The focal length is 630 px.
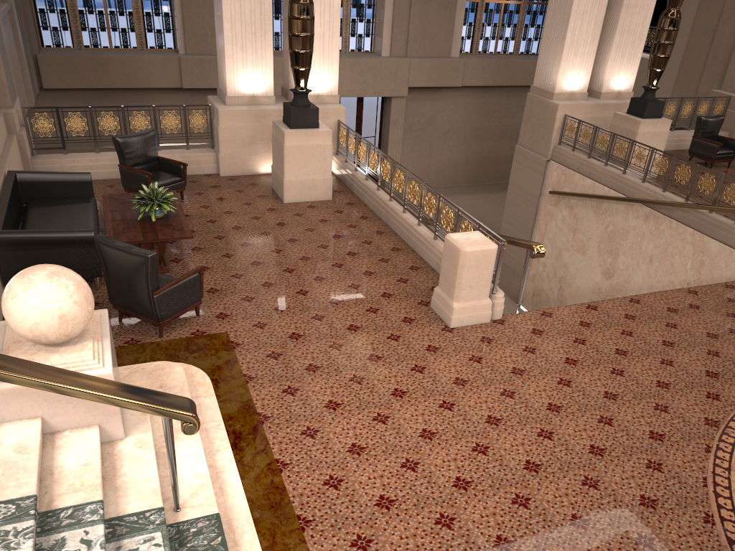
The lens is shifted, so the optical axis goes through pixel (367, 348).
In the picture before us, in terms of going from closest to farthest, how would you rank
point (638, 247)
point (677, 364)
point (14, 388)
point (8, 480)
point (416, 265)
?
point (8, 480) < point (14, 388) < point (677, 364) < point (416, 265) < point (638, 247)

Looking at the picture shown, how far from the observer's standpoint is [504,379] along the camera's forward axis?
17.7 feet

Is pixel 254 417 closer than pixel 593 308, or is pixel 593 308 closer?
pixel 254 417

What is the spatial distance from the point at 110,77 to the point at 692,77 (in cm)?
1309

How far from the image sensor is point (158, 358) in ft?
17.6

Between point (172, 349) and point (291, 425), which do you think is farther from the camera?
point (172, 349)

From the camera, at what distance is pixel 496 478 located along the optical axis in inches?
172

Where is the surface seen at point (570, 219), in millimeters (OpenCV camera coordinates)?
(3613, -2290, 11229)

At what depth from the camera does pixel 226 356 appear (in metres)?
5.45

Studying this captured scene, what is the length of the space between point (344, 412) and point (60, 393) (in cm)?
229

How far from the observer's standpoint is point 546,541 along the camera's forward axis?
155 inches

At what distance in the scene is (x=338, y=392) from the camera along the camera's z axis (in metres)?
5.10

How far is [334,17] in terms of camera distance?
9261 millimetres

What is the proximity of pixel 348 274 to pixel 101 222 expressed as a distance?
3262 mm

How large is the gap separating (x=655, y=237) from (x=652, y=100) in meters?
2.59

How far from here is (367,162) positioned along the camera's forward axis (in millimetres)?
8883

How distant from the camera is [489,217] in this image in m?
17.4

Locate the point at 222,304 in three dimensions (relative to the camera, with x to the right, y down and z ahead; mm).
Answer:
(-1423, -428, 6220)

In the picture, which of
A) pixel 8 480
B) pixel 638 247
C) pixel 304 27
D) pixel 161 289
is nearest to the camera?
pixel 8 480

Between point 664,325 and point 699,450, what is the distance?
6.55 feet

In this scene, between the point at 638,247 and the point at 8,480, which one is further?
the point at 638,247

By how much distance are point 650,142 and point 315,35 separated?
18.8 feet

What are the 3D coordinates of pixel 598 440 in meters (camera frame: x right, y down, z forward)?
(1.75, 0.70, 4.79)
